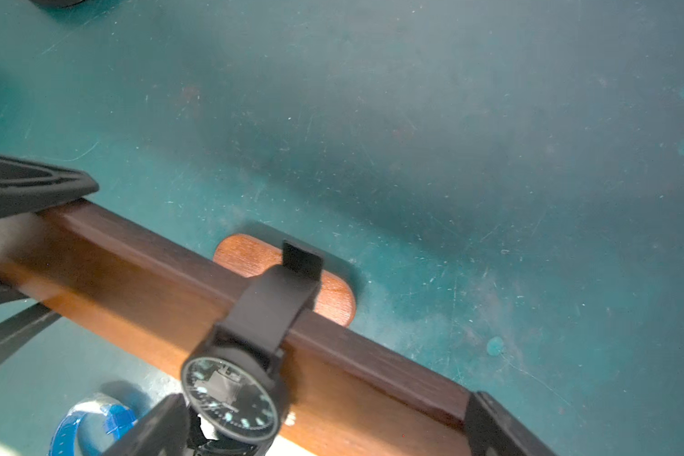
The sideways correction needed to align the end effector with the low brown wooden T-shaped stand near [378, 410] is 1.8cm to the right.
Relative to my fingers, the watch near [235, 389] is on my left.
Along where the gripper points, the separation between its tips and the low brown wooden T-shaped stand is 0.6cm.
